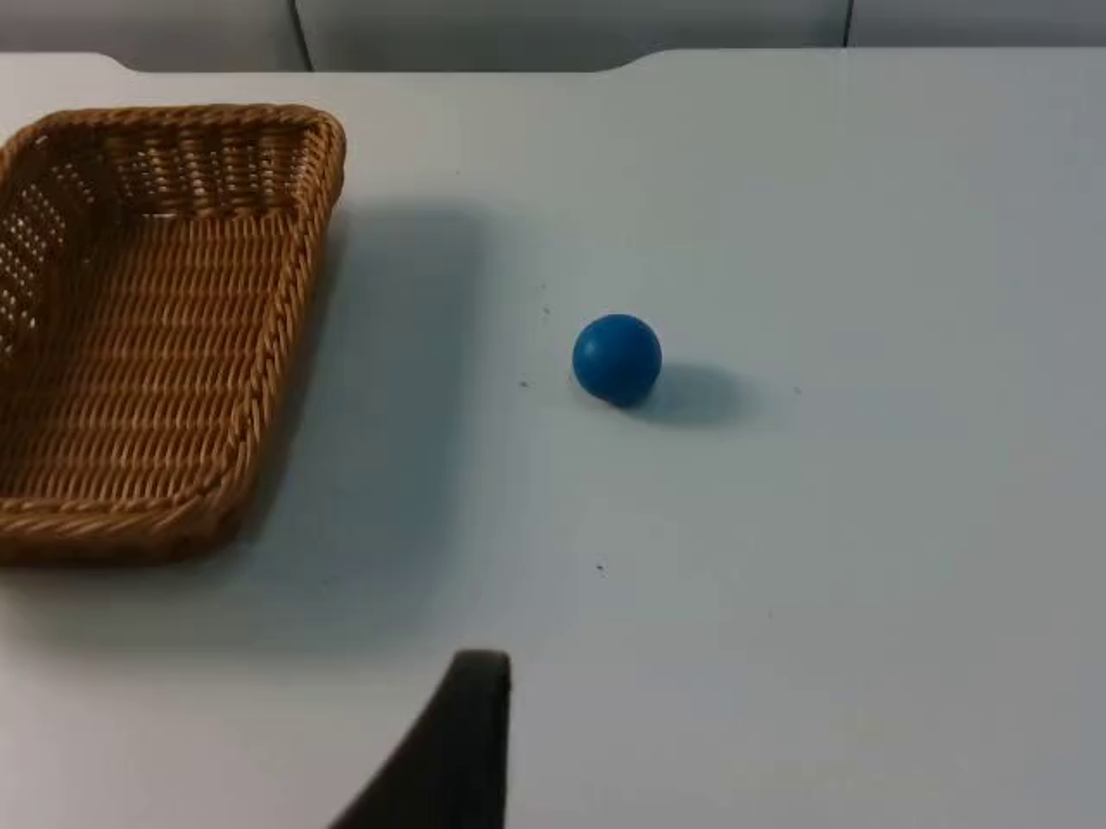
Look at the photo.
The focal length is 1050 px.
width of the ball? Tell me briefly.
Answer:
About 4.4 centimetres, judging by the image.
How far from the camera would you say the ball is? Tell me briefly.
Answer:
Roughly 50.5 centimetres.
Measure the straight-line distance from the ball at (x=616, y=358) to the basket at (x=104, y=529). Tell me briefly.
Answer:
Close to 24.0 centimetres.
